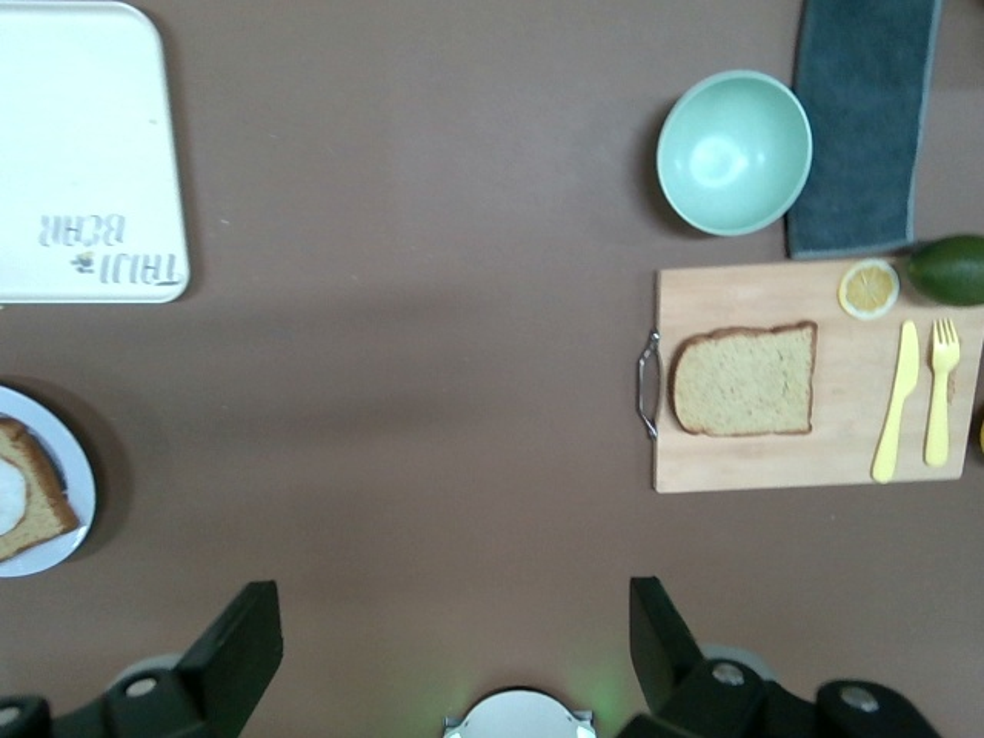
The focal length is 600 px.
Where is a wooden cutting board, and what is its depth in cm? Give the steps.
Position in the image: (698, 300)
Edge pixels: (814, 262), (821, 485)
Span in the image = sqrt((821 - 814)^2 + (485 - 262)^2) = 223 px
Actual span ≈ 23.8 cm
Depth = focal length * actual span / span in the image = 600 * 23.8 / 223 = 64.0 cm
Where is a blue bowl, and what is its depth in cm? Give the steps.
Position in the image: (735, 142)
Edge pixels: (734, 71), (734, 234)
Span in the image = 234 - 71 = 163 px
Actual span ≈ 13.7 cm
Depth = focal length * actual span / span in the image = 600 * 13.7 / 163 = 50.4 cm
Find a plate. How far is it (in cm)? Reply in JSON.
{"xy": [56, 438], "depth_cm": 59.8}
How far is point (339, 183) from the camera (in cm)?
56.4
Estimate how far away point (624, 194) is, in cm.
56.7
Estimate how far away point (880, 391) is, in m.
0.607
